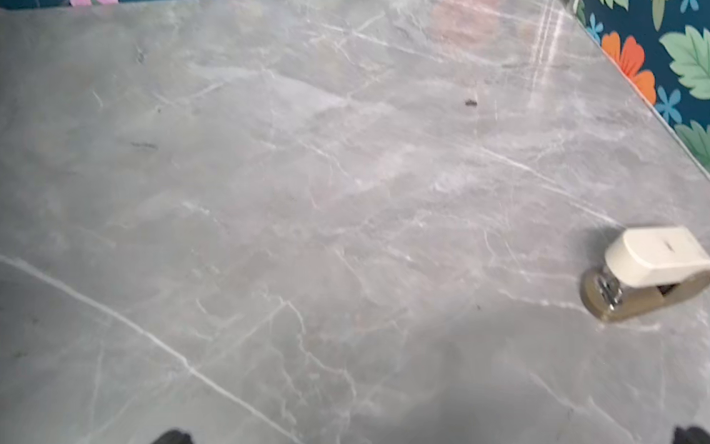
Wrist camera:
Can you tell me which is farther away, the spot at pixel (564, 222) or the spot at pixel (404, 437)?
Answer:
The spot at pixel (564, 222).
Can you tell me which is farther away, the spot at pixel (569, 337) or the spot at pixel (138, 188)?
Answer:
The spot at pixel (138, 188).
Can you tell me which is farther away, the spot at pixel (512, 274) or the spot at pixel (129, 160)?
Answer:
The spot at pixel (129, 160).
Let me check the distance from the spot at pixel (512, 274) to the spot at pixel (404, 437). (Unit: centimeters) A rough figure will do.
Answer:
10 centimetres.
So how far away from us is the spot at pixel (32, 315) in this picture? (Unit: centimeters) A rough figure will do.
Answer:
26 centimetres.
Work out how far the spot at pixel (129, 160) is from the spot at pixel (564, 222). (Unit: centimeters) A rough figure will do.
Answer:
27 centimetres.
